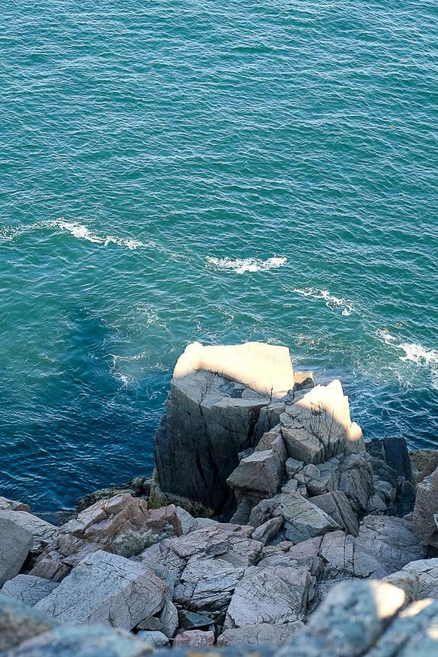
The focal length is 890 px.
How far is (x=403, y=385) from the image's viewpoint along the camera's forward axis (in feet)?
244

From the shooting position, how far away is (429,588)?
37.4m

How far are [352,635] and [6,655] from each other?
19.7ft

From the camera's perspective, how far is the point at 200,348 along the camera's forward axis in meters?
62.4

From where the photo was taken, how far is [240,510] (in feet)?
185

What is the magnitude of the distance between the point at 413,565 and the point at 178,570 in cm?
1199

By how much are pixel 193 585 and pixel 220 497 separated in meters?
18.2

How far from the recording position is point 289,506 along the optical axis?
5193 centimetres

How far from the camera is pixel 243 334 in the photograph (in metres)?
78.1

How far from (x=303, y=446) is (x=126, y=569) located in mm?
18502

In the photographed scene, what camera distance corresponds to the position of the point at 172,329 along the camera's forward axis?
79.1 meters

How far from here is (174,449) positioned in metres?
61.1

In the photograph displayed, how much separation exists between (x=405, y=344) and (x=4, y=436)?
34789mm

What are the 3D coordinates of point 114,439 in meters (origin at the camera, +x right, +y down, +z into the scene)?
(-8.12, 8.65, 69.77)

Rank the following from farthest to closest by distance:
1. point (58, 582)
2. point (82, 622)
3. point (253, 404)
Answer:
1. point (253, 404)
2. point (58, 582)
3. point (82, 622)

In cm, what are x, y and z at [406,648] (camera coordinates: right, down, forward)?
(298, 511, 1399)

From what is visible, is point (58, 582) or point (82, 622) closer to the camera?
point (82, 622)

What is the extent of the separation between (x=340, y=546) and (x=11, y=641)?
33168 millimetres

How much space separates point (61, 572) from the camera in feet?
149

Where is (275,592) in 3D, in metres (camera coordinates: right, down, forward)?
(2.63, 12.31, 41.25)

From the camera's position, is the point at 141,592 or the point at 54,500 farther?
the point at 54,500

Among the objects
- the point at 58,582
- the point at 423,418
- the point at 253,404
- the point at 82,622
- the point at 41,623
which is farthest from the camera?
the point at 423,418

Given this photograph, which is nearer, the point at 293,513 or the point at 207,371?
the point at 293,513
